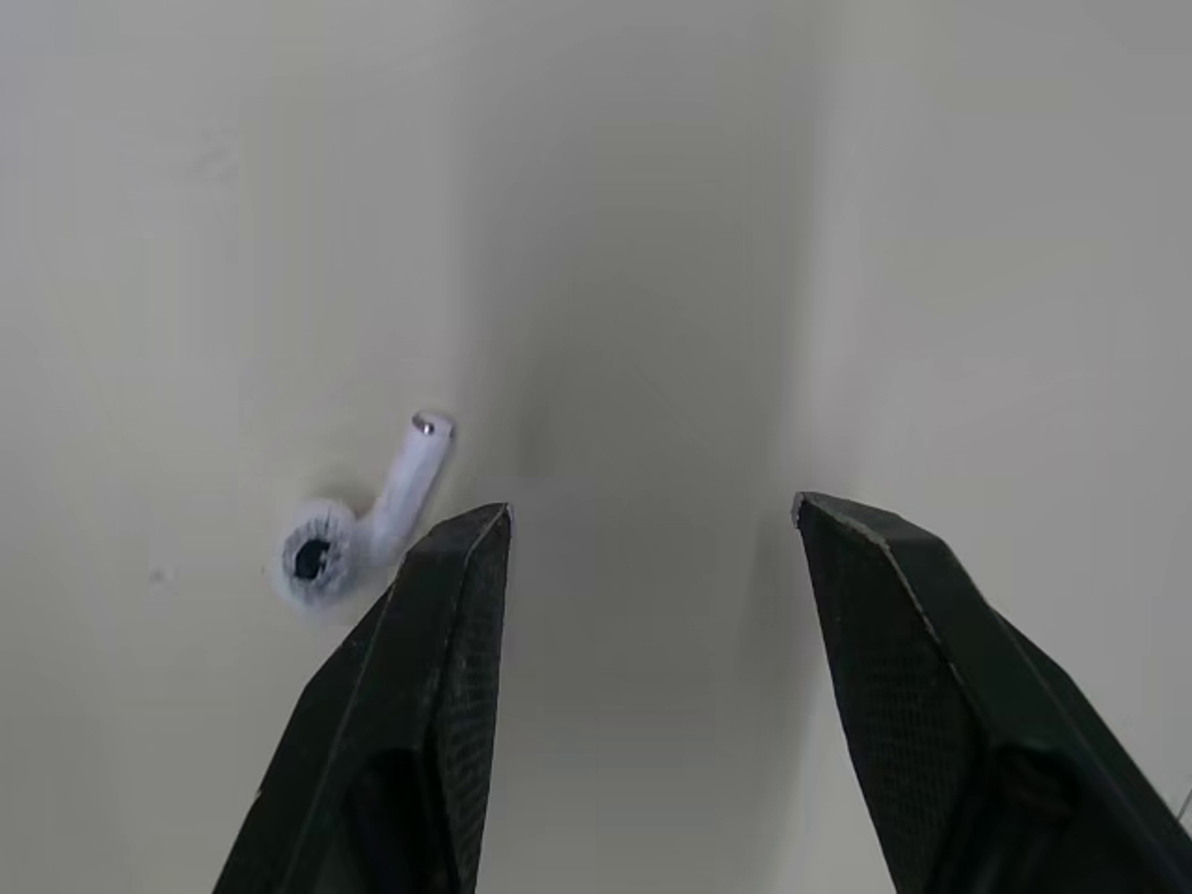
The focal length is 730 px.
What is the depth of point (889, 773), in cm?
7.3
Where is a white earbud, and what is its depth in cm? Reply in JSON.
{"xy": [328, 544], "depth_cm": 10.7}
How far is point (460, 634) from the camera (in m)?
0.07
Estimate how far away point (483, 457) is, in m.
0.11
